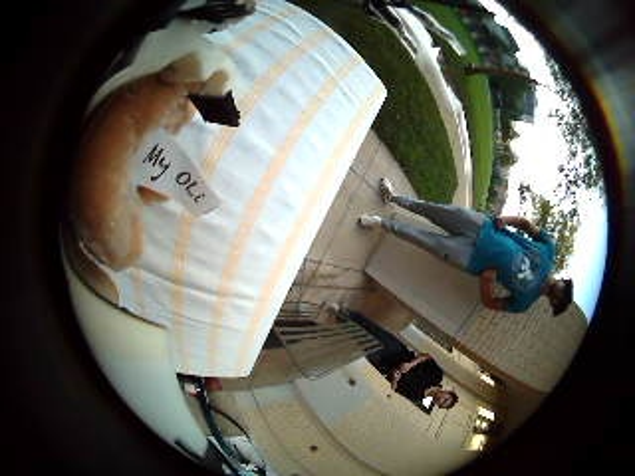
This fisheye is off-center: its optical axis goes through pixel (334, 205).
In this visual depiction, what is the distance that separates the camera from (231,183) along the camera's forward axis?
13.6 cm

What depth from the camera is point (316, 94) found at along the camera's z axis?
15.1cm

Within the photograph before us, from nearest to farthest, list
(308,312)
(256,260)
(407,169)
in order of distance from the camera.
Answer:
(256,260), (308,312), (407,169)

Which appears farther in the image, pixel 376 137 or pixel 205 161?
pixel 376 137

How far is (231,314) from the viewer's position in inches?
6.73

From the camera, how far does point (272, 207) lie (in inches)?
6.71

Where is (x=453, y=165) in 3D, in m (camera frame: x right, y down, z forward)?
(2.410, -1.055, 2.342)

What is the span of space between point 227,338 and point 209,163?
0.274 m

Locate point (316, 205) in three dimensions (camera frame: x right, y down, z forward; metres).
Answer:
(-0.022, -0.018, 0.204)

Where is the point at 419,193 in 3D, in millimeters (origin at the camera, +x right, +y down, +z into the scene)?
(1170, -337, 1806)

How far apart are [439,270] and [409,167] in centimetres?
110.4

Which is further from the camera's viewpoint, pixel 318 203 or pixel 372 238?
pixel 372 238

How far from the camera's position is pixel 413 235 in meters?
1.042

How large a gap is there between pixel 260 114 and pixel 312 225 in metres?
0.154

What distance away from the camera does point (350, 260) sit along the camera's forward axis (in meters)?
1.459

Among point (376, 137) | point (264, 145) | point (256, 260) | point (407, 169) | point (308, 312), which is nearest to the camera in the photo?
point (264, 145)

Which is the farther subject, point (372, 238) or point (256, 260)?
point (372, 238)

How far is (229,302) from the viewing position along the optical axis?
16.6 centimetres

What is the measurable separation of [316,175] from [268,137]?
0.075 meters

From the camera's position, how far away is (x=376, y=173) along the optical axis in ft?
4.175

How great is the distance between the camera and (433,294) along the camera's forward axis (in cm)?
106.7

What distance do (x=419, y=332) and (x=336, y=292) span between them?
641.4cm

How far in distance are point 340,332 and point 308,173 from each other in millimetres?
728
